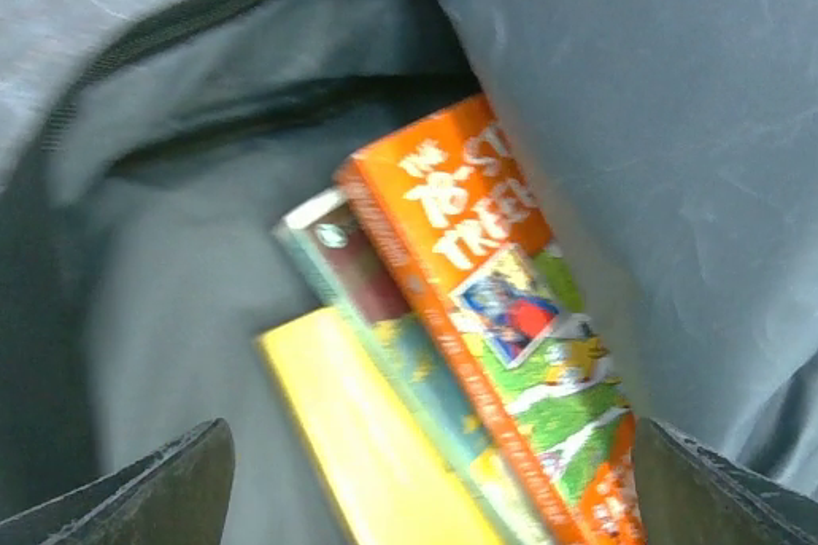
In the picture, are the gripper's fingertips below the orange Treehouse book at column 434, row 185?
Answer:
yes
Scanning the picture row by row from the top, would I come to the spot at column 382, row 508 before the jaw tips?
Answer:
no
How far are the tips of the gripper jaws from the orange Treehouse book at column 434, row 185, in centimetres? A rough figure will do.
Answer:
15
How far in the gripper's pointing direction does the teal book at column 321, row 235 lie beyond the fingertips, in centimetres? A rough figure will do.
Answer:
14
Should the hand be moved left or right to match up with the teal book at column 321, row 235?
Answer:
left
